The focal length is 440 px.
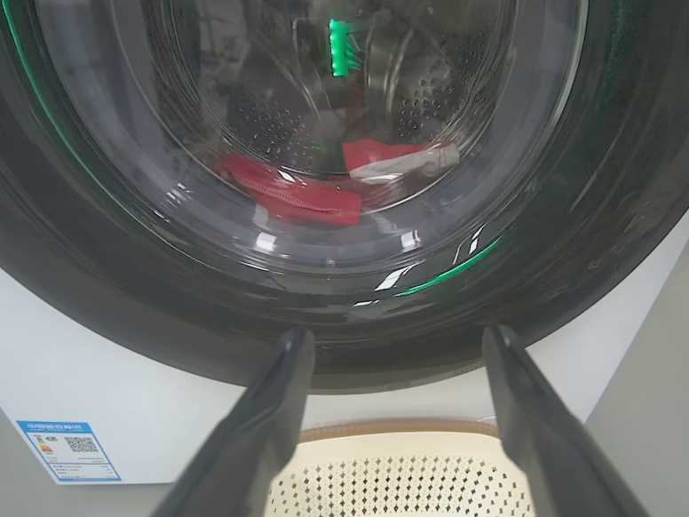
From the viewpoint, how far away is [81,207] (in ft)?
0.964

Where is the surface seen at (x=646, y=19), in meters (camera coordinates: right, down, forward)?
(0.163, -0.131, 0.222)

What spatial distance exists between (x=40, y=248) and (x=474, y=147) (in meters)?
0.316

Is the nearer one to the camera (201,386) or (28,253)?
(28,253)

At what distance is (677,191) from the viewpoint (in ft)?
0.829

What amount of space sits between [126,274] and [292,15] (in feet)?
0.710

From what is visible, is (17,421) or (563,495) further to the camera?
(17,421)

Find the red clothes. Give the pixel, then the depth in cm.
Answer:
(292, 194), 39.4 cm

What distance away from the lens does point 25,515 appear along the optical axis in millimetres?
493

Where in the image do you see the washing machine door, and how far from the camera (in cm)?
(629, 181), 25.9 cm

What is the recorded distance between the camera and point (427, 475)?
45.3 cm

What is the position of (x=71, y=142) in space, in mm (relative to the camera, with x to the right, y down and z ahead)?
(-166, -70, 289)

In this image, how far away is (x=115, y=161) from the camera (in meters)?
0.312

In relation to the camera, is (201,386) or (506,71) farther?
(201,386)

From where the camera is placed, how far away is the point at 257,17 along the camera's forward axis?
0.329 meters

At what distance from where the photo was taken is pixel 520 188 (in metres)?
0.310

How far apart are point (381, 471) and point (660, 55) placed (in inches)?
17.04

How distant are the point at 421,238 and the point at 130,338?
230mm

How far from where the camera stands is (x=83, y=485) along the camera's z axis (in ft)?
1.705
